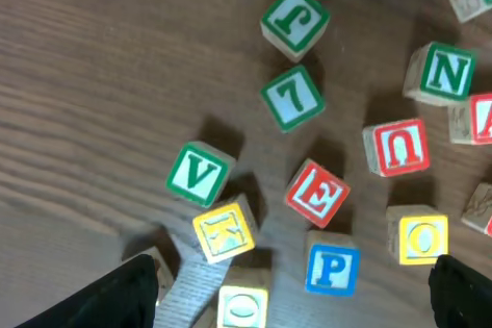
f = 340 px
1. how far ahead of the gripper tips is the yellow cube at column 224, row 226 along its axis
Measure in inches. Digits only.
3.6
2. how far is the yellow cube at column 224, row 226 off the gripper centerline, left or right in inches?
left 1.5
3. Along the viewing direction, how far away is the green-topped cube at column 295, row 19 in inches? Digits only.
7.7
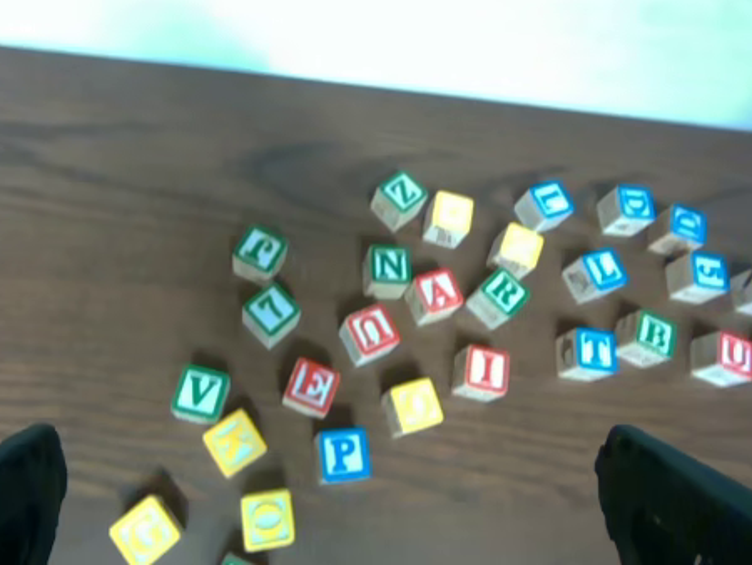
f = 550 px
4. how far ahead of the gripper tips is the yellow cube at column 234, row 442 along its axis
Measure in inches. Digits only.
7.2
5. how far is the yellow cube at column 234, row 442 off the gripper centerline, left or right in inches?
left 2.2
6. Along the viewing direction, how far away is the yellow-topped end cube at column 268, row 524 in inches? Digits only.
12.7
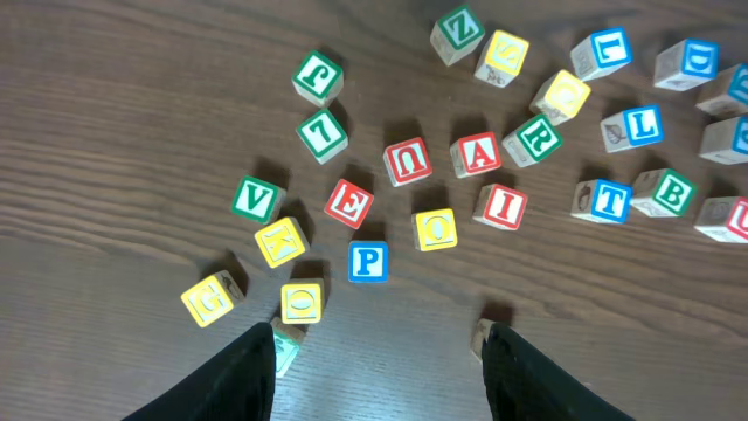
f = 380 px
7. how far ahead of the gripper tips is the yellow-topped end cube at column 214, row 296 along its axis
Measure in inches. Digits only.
6.2
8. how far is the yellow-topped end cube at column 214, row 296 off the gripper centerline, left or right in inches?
left 4.8
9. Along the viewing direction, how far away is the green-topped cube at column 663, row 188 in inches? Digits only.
12.1
